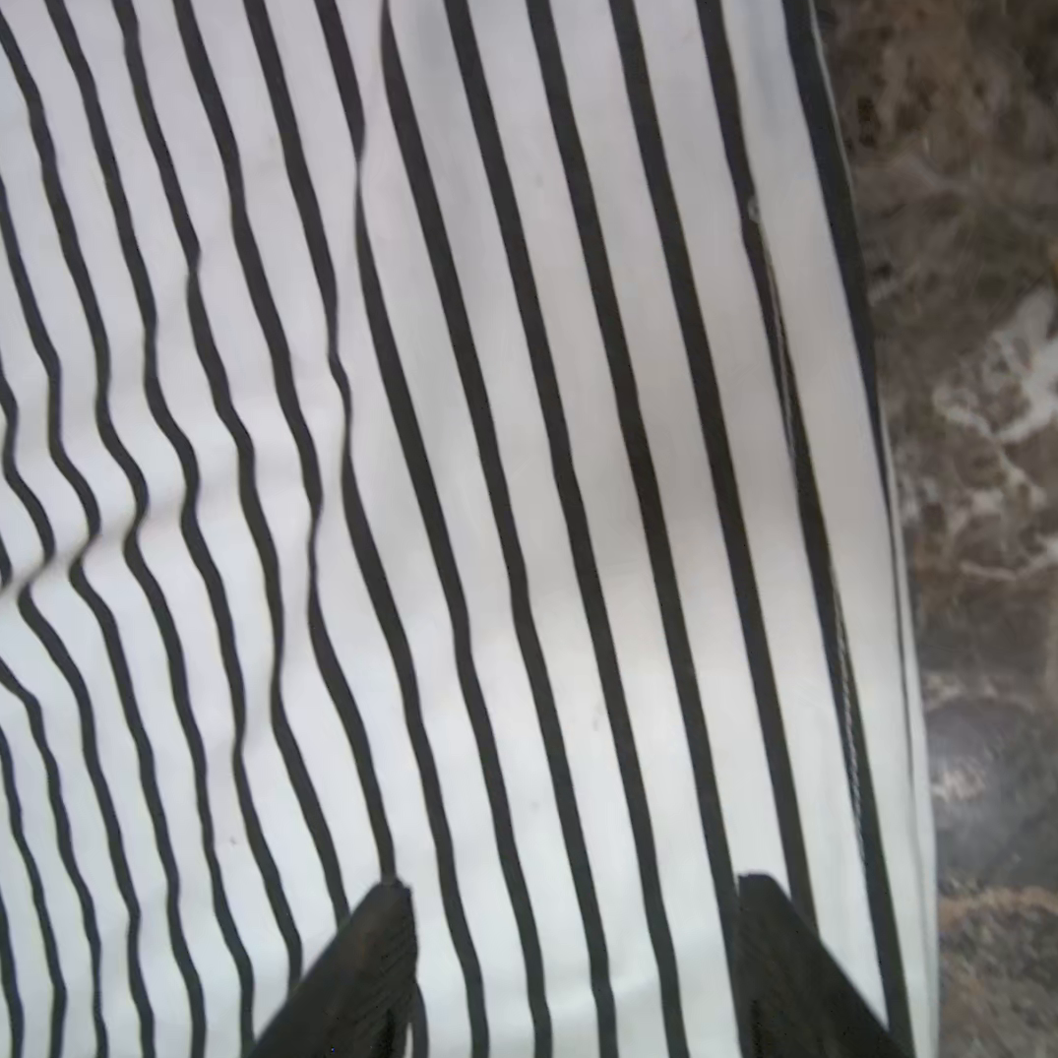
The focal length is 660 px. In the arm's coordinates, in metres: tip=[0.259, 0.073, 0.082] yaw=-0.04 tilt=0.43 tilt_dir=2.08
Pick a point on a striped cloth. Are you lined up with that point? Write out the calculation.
Striped cloth: at (263, 495)
Where the gripper would land: (636, 718)
Error right in the picture ~ -0.103 m
Error up in the picture ~ 0.052 m
Picture right, in the arm's axes = (cos(yaw), sin(yaw)) = (cos(-0.04), sin(-0.04)) = (0.999, -0.040)
Picture up, in the arm's axes = (-sin(yaw), cos(yaw)) = (0.040, 0.999)
Move = error right * picture right + error up * picture up = -0.103 * (0.999, -0.040) + 0.052 * (0.040, 0.999) = (-0.101, 0.056) m
New position = tip + move = (0.259, 0.073) + (-0.101, 0.056) = (0.158, 0.129) m
Distance to move = sqrt((-0.101)**2 + 0.056**2) = 0.115 m
Lined up (within 0.02 m)? 0.115 >= 0.02, so no
